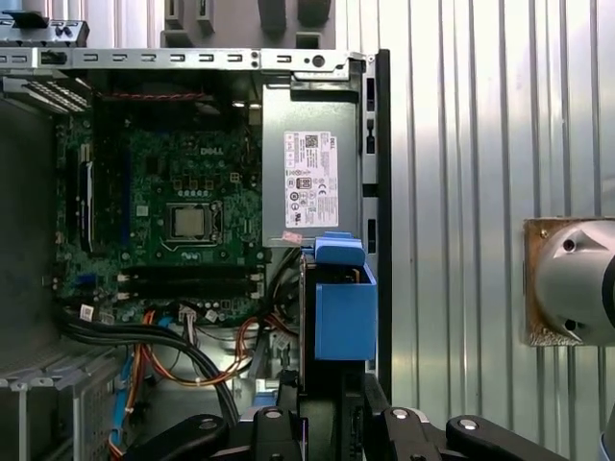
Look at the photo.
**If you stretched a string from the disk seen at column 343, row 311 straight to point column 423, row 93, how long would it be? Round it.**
approx. 0.42 metres

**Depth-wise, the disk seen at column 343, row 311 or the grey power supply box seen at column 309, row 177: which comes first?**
the disk

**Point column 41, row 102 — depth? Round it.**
approx. 0.39 metres

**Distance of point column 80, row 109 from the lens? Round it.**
approx. 0.42 metres

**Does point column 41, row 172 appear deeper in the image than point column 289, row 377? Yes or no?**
yes

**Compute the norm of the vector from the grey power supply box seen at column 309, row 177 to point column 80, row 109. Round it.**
approx. 0.30 metres

